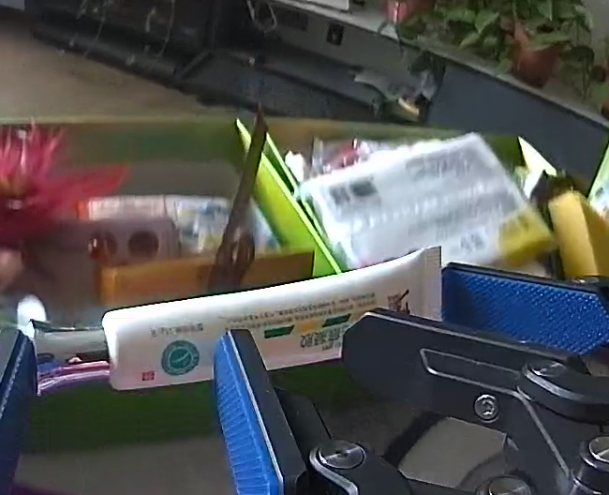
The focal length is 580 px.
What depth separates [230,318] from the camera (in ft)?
0.426

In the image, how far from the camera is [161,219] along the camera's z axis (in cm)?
29.4

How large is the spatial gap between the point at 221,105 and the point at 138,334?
5.271ft

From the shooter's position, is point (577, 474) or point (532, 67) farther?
point (532, 67)

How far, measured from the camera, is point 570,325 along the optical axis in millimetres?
146

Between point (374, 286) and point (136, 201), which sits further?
point (136, 201)

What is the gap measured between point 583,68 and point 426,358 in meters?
1.410

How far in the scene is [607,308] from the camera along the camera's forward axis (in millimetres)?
142

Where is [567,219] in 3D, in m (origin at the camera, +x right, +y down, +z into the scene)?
(0.183, -0.014, 0.368)

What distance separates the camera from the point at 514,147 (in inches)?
20.67

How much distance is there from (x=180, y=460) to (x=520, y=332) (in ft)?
0.579

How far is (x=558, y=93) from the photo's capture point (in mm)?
1380

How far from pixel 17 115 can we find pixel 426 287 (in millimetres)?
1585

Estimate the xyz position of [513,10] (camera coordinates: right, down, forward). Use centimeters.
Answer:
(54.7, -54.4, 127.4)

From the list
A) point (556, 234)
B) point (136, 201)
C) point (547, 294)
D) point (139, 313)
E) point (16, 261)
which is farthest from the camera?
point (556, 234)

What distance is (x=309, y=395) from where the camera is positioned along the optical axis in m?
0.286

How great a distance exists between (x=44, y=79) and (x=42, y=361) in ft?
5.916

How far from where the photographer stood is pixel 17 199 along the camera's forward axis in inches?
10.01

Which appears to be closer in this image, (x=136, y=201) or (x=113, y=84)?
(x=136, y=201)

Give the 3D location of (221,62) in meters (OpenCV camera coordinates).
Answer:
(-0.230, -0.544, 1.633)

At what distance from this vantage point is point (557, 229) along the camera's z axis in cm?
37.2

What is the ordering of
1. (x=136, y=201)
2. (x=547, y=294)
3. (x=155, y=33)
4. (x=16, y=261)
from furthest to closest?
(x=155, y=33), (x=136, y=201), (x=16, y=261), (x=547, y=294)

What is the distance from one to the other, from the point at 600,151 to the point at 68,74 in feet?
5.300
